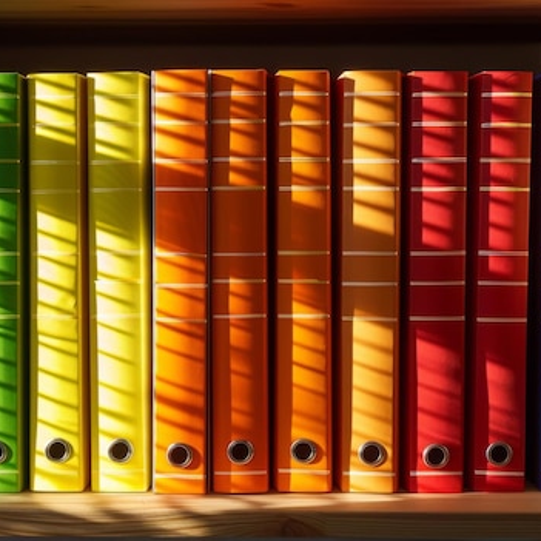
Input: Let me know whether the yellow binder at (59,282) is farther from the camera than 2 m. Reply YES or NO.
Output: NO
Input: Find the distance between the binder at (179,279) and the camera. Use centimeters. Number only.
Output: 123.0
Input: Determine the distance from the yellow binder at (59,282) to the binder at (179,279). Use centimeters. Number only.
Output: 9.2
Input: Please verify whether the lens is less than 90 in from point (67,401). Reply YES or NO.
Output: YES
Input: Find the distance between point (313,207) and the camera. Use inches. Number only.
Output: 48.5
